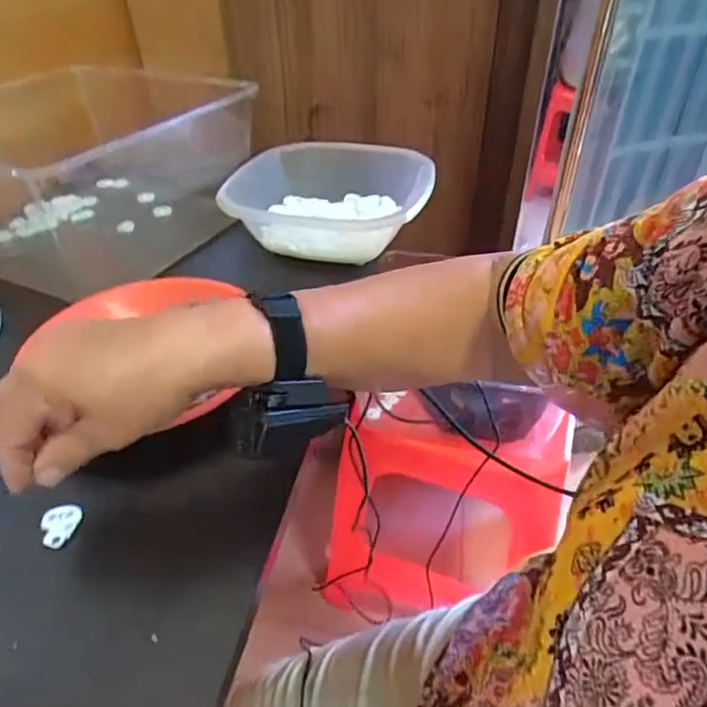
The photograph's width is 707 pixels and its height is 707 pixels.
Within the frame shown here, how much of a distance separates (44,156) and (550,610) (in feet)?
2.818

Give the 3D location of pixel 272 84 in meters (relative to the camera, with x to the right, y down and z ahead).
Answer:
(-0.131, -0.434, 0.857)

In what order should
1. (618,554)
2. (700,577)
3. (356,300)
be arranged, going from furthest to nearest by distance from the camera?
(356,300)
(618,554)
(700,577)

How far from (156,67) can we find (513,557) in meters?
1.258

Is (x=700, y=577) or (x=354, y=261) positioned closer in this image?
(x=700, y=577)

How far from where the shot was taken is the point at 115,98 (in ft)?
2.483

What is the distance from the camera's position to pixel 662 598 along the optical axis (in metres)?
0.184

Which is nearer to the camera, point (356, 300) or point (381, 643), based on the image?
point (356, 300)

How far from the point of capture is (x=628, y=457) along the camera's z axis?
251 mm

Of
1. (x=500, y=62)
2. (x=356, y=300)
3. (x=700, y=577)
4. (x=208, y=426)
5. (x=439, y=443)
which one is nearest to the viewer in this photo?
(x=700, y=577)

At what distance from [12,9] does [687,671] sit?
35.66 inches

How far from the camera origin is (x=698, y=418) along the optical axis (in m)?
0.213

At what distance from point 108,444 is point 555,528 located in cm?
66.6

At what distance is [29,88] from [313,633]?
0.964 meters

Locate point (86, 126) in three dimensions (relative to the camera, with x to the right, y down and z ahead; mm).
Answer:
(-389, -331, 774)

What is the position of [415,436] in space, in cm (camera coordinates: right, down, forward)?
(8.7, 11.6, 74.7)

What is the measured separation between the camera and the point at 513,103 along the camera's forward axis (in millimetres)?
1098

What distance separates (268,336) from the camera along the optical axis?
11.90 inches

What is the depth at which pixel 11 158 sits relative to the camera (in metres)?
0.745

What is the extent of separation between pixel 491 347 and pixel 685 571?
0.205m

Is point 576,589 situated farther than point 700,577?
Yes

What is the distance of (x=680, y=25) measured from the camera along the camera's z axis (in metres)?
0.715

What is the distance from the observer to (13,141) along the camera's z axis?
0.739 metres
